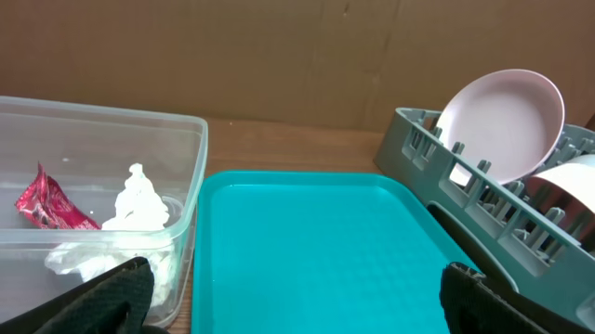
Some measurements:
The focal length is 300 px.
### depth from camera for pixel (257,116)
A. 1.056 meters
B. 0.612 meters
B

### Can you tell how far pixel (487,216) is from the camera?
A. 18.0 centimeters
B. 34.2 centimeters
B

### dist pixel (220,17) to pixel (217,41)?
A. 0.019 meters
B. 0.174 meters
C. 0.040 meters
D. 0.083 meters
C

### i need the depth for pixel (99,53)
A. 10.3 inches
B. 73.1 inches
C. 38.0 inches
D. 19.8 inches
D

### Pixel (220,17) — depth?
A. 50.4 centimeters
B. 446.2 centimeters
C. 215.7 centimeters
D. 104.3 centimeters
A

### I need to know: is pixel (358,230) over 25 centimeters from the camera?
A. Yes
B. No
A

